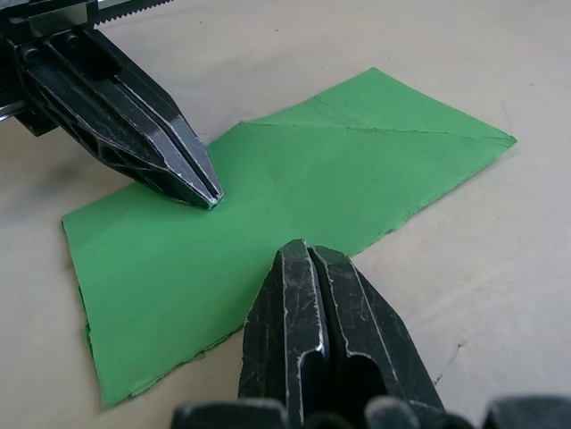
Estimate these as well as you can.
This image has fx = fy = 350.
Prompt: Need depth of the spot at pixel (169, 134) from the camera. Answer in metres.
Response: 0.115 m

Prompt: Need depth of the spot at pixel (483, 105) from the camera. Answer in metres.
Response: 0.145 m

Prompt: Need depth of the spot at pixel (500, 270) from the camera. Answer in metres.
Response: 0.102 m

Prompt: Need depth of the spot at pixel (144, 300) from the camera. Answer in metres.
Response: 0.102 m

